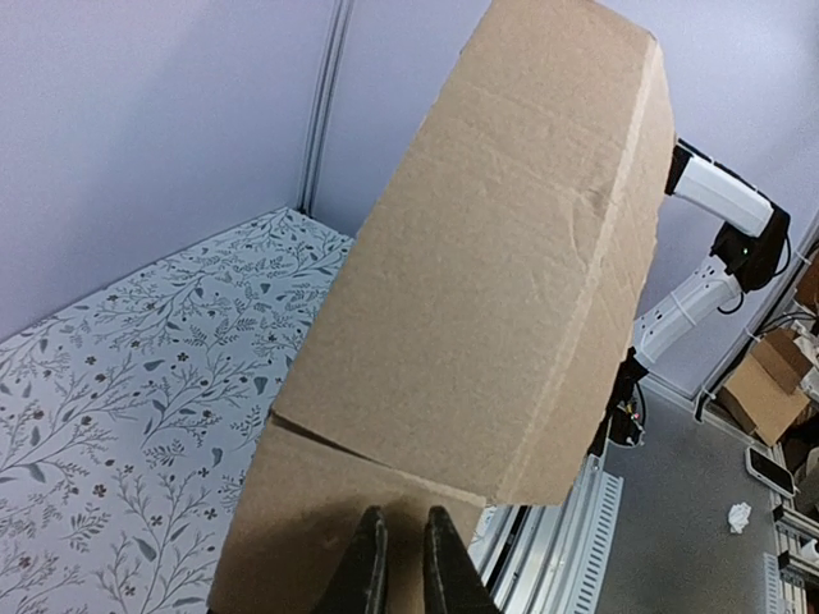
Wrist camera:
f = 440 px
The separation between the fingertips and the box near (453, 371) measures four centimetres.
